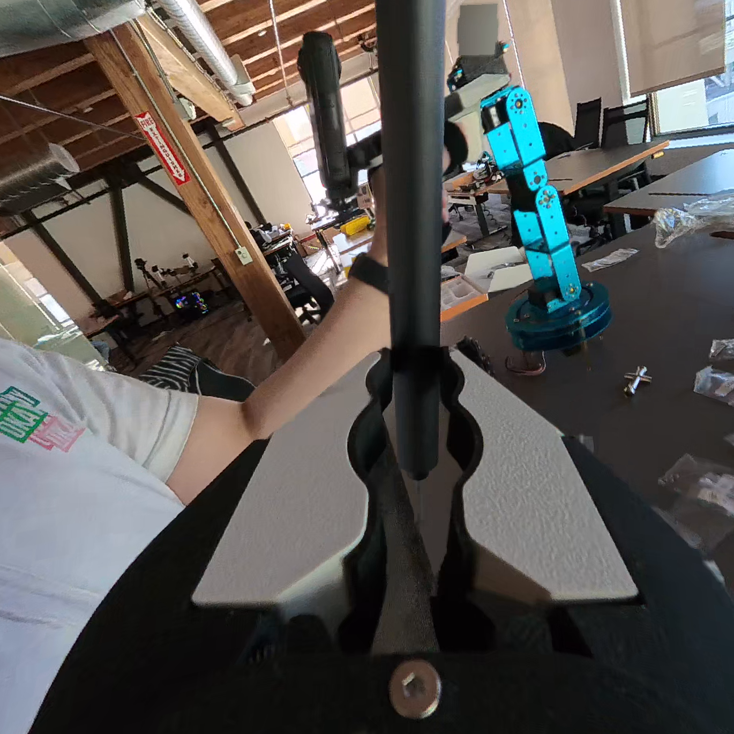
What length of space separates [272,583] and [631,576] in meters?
0.06

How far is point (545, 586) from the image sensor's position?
0.06 metres

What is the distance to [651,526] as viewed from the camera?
6.7 centimetres

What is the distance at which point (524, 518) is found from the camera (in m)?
0.07

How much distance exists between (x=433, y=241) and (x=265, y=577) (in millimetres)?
94

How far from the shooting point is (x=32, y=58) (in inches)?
185.79

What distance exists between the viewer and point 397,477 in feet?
1.60

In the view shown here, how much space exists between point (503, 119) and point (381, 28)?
37.1 centimetres

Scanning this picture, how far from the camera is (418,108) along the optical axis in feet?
0.35

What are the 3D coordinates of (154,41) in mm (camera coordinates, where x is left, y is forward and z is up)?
(1709, 4054, 2699)

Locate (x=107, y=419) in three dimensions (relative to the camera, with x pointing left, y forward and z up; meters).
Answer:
(0.204, 0.381, -0.045)

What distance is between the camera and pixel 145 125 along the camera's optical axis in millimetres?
3290

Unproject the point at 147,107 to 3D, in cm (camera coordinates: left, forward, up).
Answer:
(143.0, 325.9, 173.2)

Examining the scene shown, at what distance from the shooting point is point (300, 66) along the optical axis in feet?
1.25

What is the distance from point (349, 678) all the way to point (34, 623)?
28.9 centimetres

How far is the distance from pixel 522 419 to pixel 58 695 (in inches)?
3.46

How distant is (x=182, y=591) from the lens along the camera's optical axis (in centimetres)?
6.7
